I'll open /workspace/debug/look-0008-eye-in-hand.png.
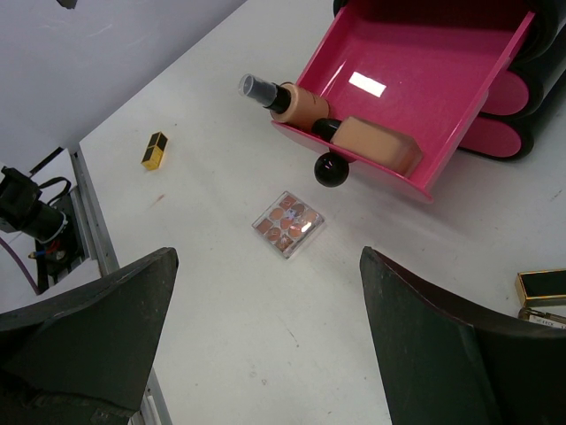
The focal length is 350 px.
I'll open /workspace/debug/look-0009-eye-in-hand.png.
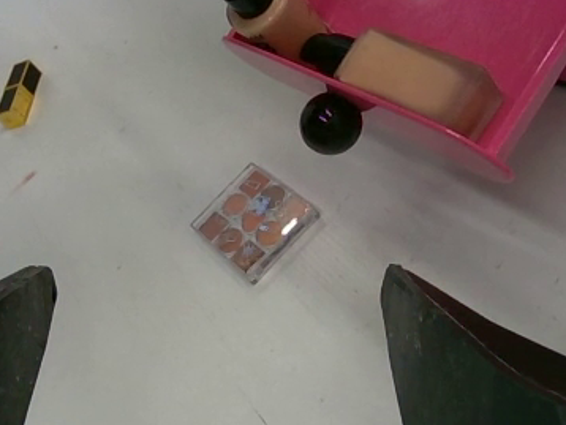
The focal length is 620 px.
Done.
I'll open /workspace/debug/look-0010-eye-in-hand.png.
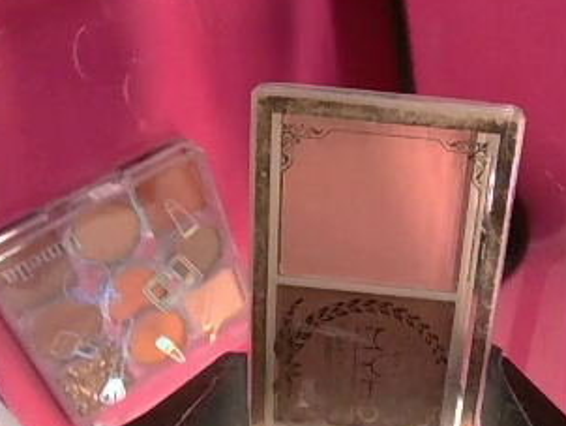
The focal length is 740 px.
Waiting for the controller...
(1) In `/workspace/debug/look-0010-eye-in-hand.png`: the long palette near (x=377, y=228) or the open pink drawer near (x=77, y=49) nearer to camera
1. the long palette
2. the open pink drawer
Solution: 1.
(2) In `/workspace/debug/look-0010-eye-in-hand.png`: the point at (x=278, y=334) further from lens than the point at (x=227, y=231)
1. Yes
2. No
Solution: 2.
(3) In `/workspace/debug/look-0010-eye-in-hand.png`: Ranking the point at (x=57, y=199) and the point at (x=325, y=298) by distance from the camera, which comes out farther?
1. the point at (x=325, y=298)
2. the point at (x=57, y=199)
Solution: 2.
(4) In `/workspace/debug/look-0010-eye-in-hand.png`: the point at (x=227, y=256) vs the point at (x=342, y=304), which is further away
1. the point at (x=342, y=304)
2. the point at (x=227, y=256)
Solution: 2.
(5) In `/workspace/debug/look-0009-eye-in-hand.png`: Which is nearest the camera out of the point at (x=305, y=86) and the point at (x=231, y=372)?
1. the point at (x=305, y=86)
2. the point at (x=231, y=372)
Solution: 1.
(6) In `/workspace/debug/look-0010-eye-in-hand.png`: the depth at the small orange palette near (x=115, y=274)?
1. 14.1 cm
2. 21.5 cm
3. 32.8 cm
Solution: 2.
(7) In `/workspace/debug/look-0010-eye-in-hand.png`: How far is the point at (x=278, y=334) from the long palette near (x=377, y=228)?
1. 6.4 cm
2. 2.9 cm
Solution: 2.
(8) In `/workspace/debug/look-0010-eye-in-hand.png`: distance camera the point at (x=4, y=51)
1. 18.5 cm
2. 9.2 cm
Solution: 1.
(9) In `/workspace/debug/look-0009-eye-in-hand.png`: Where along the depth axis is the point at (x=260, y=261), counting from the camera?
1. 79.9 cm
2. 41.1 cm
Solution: 2.
